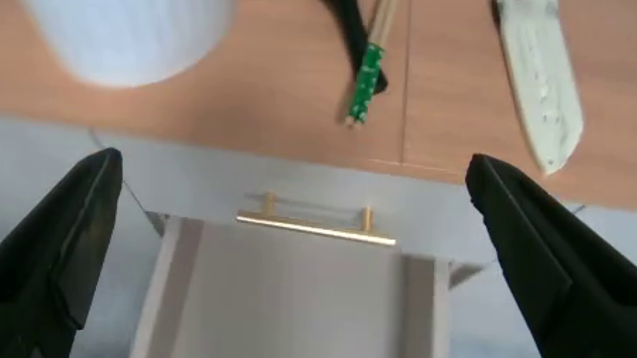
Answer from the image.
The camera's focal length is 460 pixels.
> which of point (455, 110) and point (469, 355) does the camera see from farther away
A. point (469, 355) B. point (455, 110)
A
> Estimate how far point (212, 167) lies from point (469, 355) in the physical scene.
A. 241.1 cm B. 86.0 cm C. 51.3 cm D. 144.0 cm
B
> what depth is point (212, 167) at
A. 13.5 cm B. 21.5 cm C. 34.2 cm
C
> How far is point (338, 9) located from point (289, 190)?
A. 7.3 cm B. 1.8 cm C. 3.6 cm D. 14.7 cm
D
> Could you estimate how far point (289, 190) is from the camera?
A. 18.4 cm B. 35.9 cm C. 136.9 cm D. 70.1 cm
B
